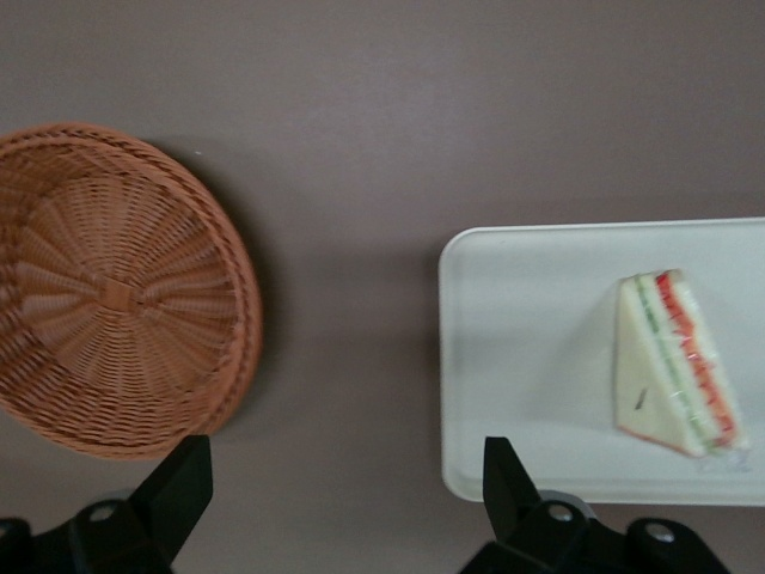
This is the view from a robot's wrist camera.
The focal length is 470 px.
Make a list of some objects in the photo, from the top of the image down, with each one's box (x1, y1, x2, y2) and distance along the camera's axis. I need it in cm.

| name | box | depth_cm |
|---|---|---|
| brown wicker basket | [0, 123, 262, 459] | 43.4 |
| white tray | [440, 219, 765, 506] | 41.0 |
| sandwich | [614, 269, 749, 457] | 33.6 |

